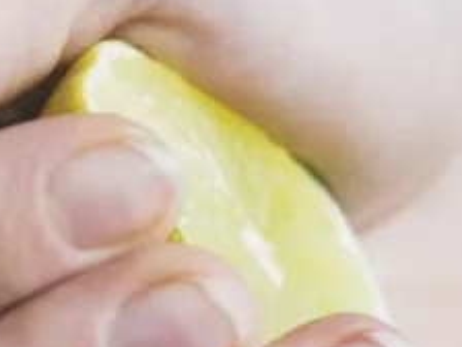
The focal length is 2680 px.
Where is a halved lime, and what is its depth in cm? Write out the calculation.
Position in the image: (234, 188)
Opposite edges: (89, 52), (382, 317)
Apparent size = sqrt((382 - 89)^2 + (317 - 52)^2) = 395 px
Physical size: about 4.2 cm
Depth = focal length * physical size / apparent size = 2680 * 4.2 / 395 = 28.5 cm
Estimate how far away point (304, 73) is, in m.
0.30
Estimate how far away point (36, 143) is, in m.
0.26
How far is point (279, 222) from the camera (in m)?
0.29
